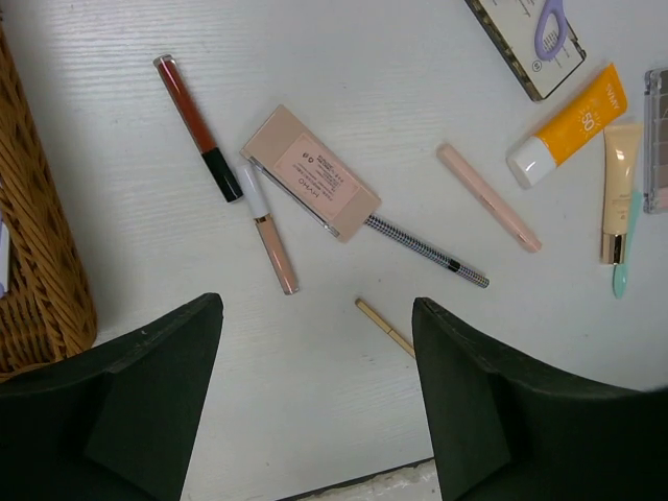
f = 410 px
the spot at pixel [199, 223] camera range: 298mm
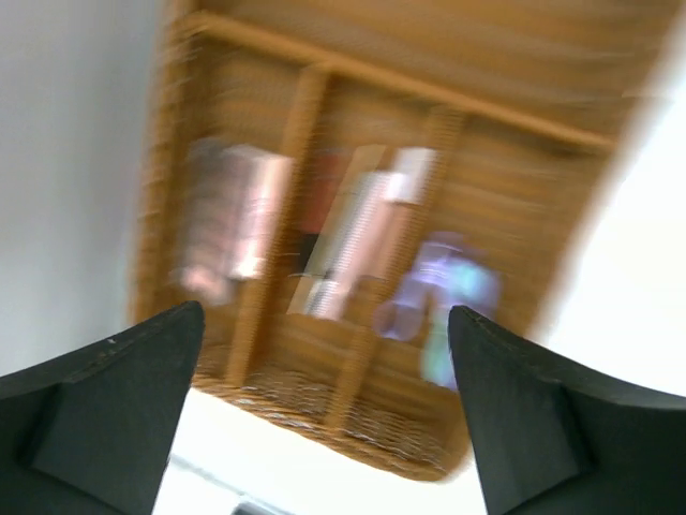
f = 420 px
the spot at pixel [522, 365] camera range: 90mm
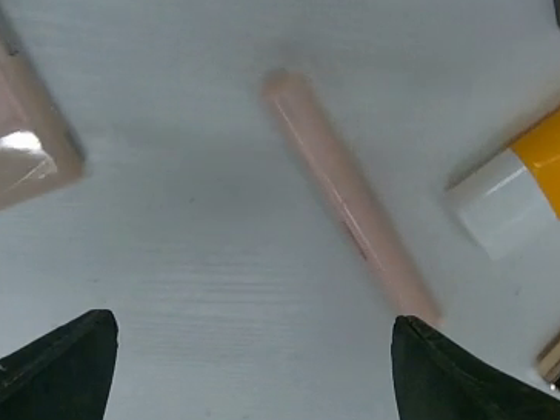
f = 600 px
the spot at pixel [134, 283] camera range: 207mm
